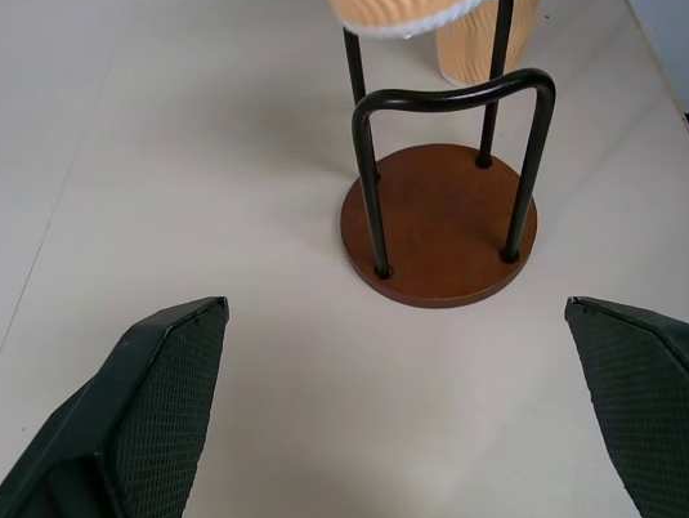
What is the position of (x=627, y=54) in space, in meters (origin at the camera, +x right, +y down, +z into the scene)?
(0.185, -0.134, 0.333)

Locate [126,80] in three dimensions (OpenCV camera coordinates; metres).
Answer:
(-0.169, -0.139, 0.396)

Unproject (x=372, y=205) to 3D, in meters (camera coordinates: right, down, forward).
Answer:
(0.012, -0.022, 0.213)

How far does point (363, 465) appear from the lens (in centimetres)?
22.2

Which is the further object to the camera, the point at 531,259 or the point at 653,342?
the point at 531,259

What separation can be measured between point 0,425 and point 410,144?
279 millimetres

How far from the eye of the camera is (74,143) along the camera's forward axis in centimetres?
36.8

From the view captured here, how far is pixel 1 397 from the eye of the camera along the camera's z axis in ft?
0.885

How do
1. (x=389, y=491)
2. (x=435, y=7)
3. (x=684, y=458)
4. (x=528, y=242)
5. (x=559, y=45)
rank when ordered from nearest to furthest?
(x=684, y=458) → (x=435, y=7) → (x=389, y=491) → (x=528, y=242) → (x=559, y=45)

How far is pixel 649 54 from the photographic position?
1.087 ft

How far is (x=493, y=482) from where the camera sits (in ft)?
0.696

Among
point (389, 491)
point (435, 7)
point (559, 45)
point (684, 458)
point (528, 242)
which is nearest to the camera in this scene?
point (684, 458)

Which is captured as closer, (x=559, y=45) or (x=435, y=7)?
(x=435, y=7)

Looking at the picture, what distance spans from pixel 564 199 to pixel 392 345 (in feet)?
0.418

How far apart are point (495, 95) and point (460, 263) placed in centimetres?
11.4

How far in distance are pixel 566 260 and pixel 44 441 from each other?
253 mm

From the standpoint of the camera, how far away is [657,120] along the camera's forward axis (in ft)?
0.990

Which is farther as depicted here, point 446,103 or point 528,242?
point 528,242

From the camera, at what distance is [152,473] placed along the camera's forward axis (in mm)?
67

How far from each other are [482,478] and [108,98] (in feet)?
1.207

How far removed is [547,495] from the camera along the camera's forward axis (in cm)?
20.5

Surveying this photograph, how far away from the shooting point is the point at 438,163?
0.976 feet
